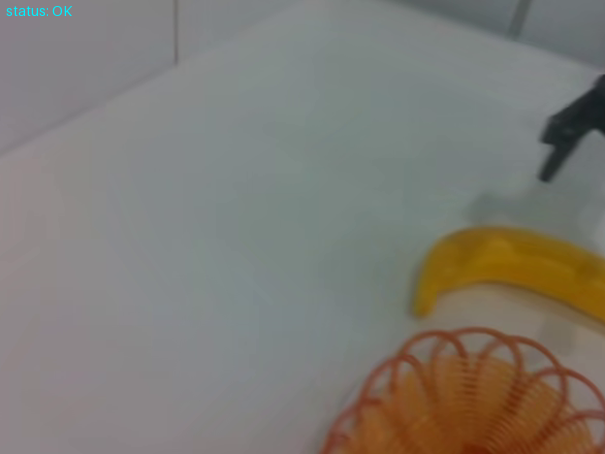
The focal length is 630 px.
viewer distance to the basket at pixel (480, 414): 36.0 cm.
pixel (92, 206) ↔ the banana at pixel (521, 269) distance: 33.1 cm.
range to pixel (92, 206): 49.9 cm.
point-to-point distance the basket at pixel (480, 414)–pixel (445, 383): 2.5 cm.
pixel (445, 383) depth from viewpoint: 37.0 cm.
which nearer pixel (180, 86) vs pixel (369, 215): Pixel (369, 215).
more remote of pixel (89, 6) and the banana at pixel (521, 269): Pixel (89, 6).
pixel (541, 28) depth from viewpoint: 87.6 cm.
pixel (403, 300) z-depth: 45.2 cm.
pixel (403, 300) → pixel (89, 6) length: 36.6 cm.
